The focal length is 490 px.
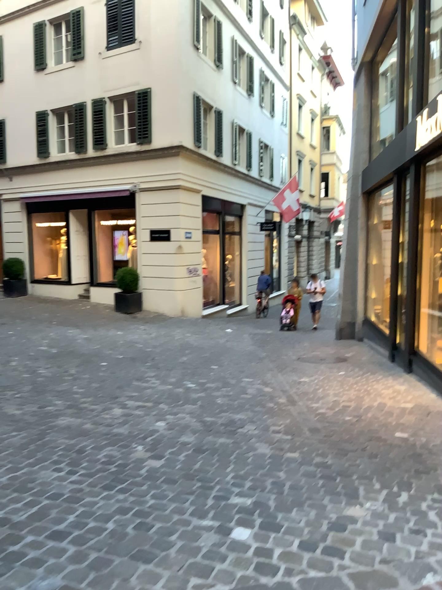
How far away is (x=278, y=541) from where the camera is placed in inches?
82.0

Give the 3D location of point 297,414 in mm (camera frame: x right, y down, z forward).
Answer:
(656, 1076, 4184)

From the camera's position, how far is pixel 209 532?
214 cm

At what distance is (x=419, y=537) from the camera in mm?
2133

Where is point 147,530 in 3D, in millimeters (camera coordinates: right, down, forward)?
(-320, 1060, 2156)

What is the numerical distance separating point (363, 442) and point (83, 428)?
6.62 ft

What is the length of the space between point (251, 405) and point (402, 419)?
1.30 m

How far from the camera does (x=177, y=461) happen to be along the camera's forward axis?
2973 millimetres

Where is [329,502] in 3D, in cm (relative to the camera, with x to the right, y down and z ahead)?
(55, 107, 245)

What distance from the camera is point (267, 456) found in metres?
3.10

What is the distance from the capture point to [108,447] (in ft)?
10.5

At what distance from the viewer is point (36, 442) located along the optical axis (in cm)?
326

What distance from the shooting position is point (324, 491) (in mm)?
2590

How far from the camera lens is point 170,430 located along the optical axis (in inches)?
141
